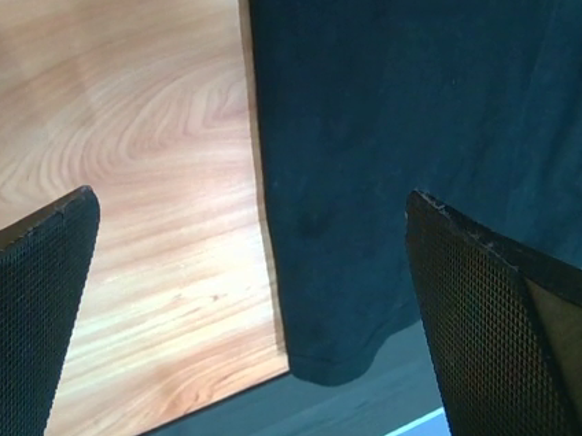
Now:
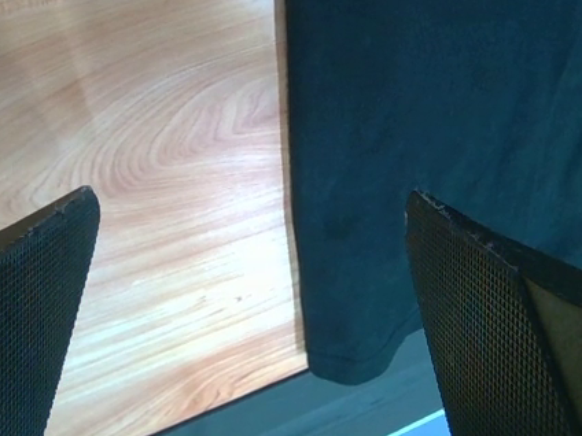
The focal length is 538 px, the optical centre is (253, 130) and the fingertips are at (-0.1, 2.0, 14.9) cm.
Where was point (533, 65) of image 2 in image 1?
[503, 61]
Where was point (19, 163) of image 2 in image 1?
out of view
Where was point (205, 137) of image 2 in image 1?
[174, 131]
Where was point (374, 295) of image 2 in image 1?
[351, 294]
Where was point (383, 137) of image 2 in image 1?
[354, 133]
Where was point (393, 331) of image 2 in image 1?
[373, 331]
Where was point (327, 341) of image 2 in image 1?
[306, 342]
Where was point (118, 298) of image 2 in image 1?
[92, 295]
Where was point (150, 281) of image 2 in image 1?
[123, 278]
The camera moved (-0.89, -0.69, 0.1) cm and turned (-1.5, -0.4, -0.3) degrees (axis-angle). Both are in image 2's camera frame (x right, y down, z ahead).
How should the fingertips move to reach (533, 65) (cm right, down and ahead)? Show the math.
Same point in image 1: (503, 61)
Lens distortion: small
Corrected for the turn = (503, 61) rotated by (1.5, 0.4, 0.3) degrees = (509, 48)
Disparity in x = 509 − 533 = -24 px
Pixels from centre = 509 − 253 = 256 px
Depth = (focal length × move right − pixels from centre × move ahead) / disparity = (538 × (-0.89) − 256 × 0.1) / (-24) = (-478.82 − 25.6) / (-24) = -504.42 / (-24) = 21.0 cm
Right of the camera = (x − centre x) × depth / focal length = (533 − 253) × 21.0 / 538 = 10.9 cm
Down from the camera = (y − centre y) × depth / focal length = (65 − 130) × 21.0 / 538 = -2.5 cm
From the fingertips = (right, down, depth) − fingertips = (10.9, -2.5, 21.0) − (-0.1, 2.0, 14.9) = (11.0, -4.5, 6.1) cm
Between the fingers? no
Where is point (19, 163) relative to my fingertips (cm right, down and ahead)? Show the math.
Same point in image 1: out of view, so can't triangulate
Estimated depth ≈ 15.9 cm
Right of the camera = (x − centre x) × depth / focal length = (19 − 253) × 15.9 / 538 = -6.9 cm
Down from the camera = (y − centre y) × depth / focal length = (163 − 130) × 15.9 / 538 = 1.0 cm
From the fingertips = (right, down, depth) − fingertips = (-6.9, 1.0, 15.9) − (-0.1, 2.0, 14.9) = (-6.8, -1.0, 1.0) cm
Between the fingers? no
